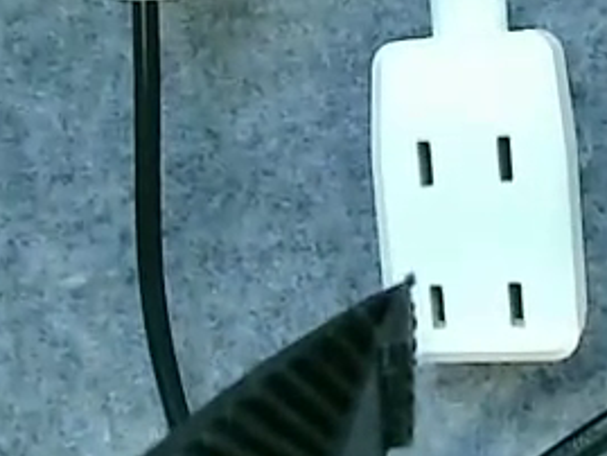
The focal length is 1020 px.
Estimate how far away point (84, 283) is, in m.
0.19
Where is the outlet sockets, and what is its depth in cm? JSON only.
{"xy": [479, 226], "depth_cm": 16.3}
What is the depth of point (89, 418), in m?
0.20
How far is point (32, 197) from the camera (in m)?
0.20
